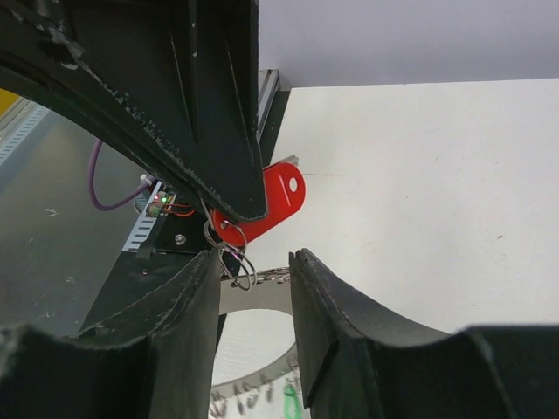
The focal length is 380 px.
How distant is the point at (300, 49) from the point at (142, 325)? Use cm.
roughly 66.7cm

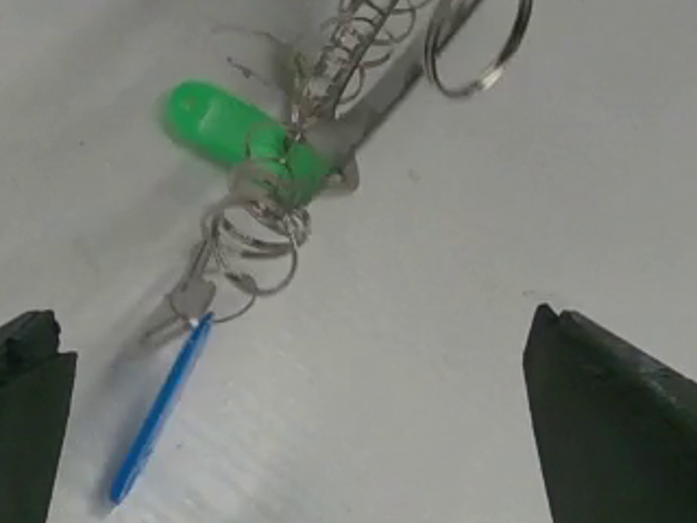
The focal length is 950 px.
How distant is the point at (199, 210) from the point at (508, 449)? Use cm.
roughly 10.7cm

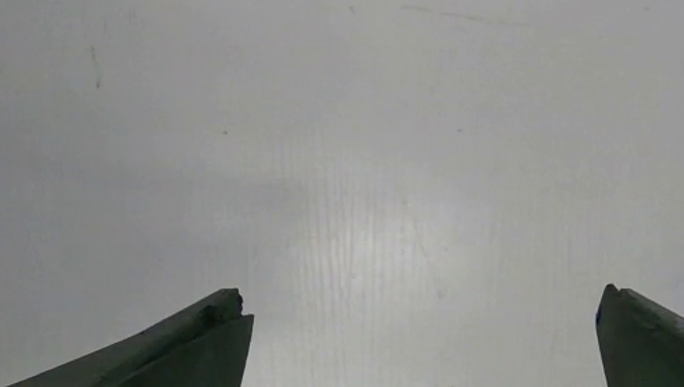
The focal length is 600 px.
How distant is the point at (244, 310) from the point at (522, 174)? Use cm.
roughly 15.7cm

